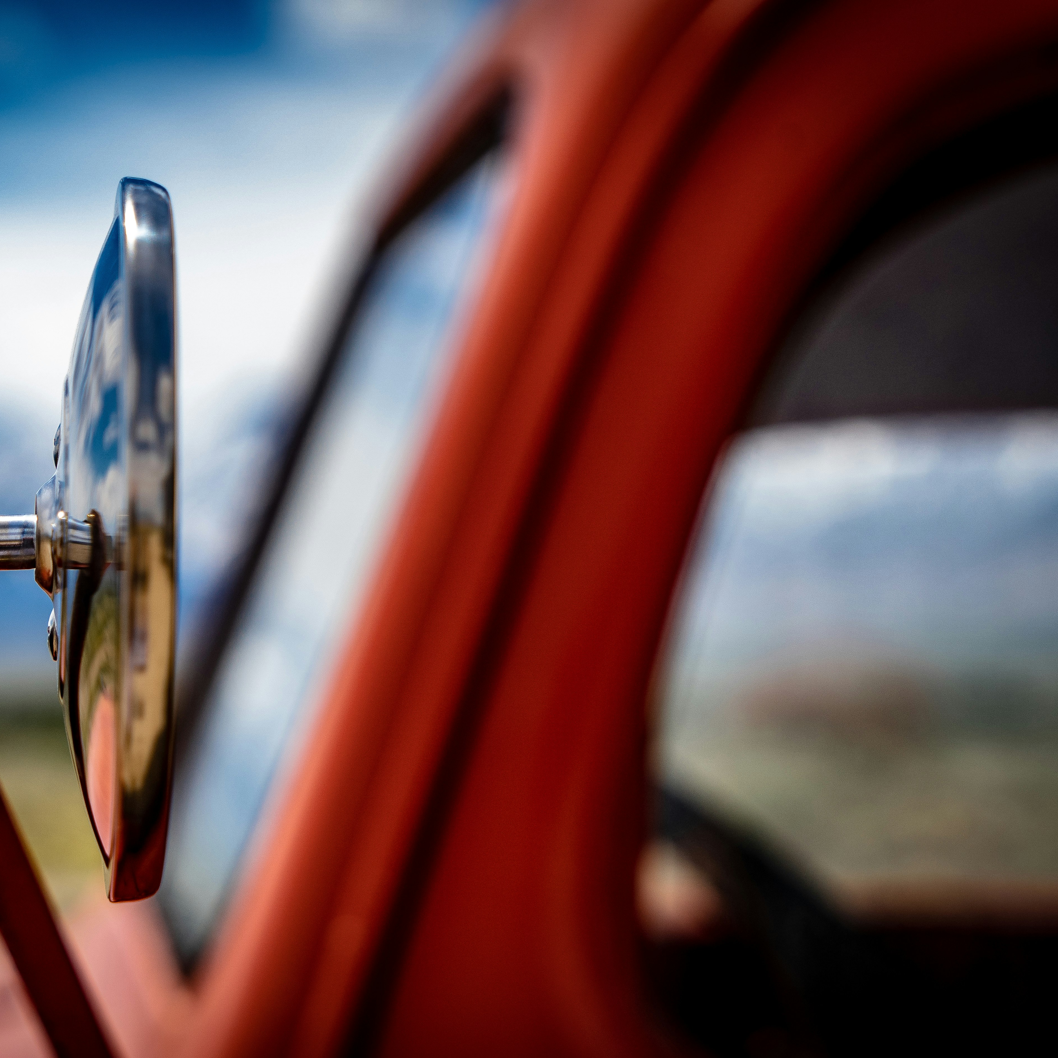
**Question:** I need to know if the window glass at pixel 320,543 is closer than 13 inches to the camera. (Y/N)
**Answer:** N

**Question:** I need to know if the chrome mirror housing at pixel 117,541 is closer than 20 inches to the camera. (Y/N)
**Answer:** Y

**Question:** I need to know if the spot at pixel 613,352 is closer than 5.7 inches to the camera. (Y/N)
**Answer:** N

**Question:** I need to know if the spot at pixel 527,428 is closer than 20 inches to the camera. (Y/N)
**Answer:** Y

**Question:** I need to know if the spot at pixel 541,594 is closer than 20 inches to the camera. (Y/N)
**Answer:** Y

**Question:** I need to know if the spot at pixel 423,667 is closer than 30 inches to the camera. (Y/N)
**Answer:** Y

